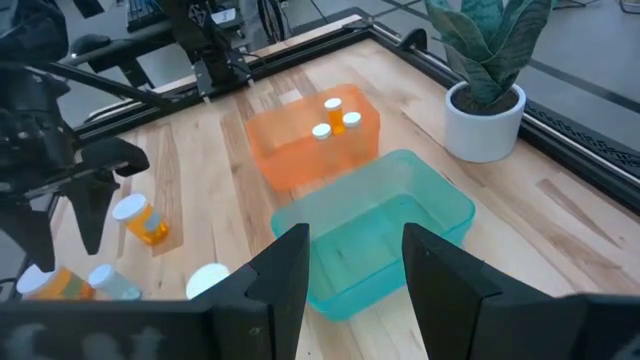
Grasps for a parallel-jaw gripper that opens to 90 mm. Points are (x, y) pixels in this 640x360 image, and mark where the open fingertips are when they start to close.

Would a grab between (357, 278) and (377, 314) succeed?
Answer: Yes

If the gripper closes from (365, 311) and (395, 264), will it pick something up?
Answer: No

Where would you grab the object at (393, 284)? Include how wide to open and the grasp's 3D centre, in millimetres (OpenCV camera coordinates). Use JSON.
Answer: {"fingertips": [[343, 286], [368, 319]], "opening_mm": 42, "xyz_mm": [31, 114, 310]}

